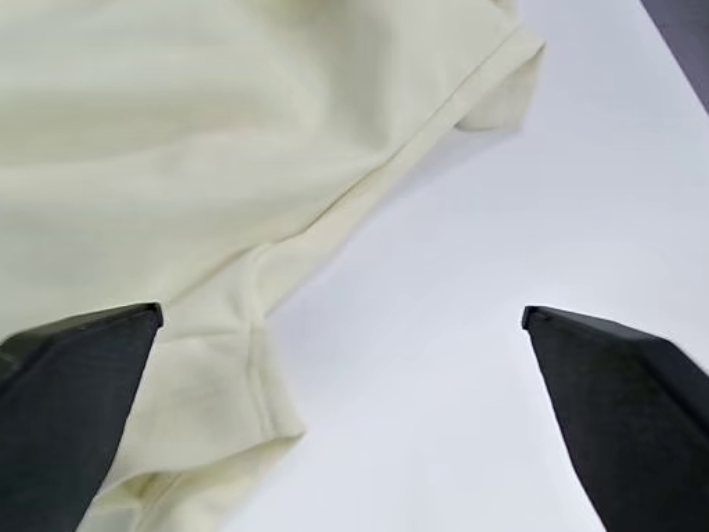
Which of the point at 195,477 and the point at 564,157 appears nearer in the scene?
the point at 195,477

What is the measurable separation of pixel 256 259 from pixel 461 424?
97 millimetres

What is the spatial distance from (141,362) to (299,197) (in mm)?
84

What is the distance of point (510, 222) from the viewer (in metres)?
0.20

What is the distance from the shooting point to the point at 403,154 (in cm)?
18.1

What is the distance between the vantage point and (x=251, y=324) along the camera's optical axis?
13.2cm

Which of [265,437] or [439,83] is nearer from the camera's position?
[265,437]

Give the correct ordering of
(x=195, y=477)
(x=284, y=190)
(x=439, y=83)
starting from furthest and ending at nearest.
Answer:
(x=439, y=83)
(x=284, y=190)
(x=195, y=477)

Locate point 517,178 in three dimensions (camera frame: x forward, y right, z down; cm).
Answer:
(21.2, 8.0, -4.3)

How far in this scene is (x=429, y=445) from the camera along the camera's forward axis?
0.15 metres

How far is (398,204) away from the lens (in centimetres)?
17.4

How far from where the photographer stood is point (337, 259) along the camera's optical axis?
155mm

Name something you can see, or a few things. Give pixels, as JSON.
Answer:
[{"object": "sleeve hem", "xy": [251, 388]}]

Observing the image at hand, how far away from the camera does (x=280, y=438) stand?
0.419 ft

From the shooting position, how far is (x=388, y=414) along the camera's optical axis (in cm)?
14.5

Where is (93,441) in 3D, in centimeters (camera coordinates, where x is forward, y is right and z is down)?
(7.5, -4.8, 3.2)

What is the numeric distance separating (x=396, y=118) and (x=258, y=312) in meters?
0.10

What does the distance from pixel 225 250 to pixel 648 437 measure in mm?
126
